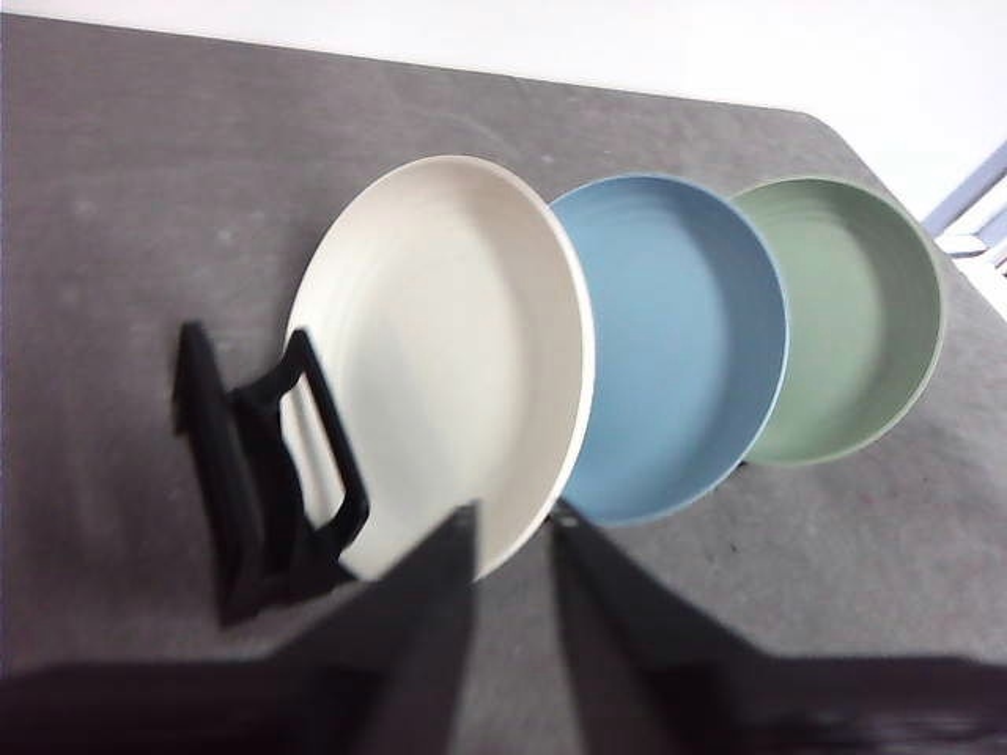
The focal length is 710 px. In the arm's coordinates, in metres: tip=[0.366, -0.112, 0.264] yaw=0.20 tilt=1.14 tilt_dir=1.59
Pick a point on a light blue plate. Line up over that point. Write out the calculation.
Light blue plate: pixel (683, 279)
Spot straight below the gripper: below the picture
Offset right in the picture ≈ 0.143 m
Offset up in the picture ≈ 0.248 m
Picture right, in the arm's axes = (cos(yaw), sin(yaw)) = (cos(0.20), sin(0.20)) = (0.980, 0.199)
Picture up, in the arm's axes = (-sin(yaw), cos(yaw)) = (-0.199, 0.980)
Move = offset right × picture right + offset up × picture up = 0.143 × (0.980, 0.199) + 0.248 × (-0.199, 0.980) = (0.091, 0.271) m
Target = tip + move = (0.366, -0.112) + (0.091, 0.271) = (0.457, 0.159) m
Distance to move = √(0.091² + 0.271²) = 0.286 m
Already lined up (within 0.02 m)? 0.286 ≥ 0.02, so no
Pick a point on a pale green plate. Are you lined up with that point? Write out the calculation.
Pale green plate: pixel (855, 258)
Spot straight below the gripper: below the picture
Offset right in the picture ≈ 0.279 m
Offset up in the picture ≈ 0.312 m
Picture right, in the arm's axes = (cos(yaw), sin(yaw)) = (cos(0.20), sin(0.20)) = (0.980, 0.199)
Picture up, in the arm's axes = (-sin(yaw), cos(yaw)) = (-0.199, 0.980)
Move = offset right × picture right + offset up × picture up = 0.279 × (0.980, 0.199) + 0.312 × (-0.199, 0.980) = (0.211, 0.361) m
Target = tip + move = (0.366, -0.112) + (0.211, 0.361) = (0.577, 0.249) m
Distance to move = √(0.211² + 0.361²) = 0.418 m
Lined up (within 0.02 m)? 0.418 ≥ 0.02, so no
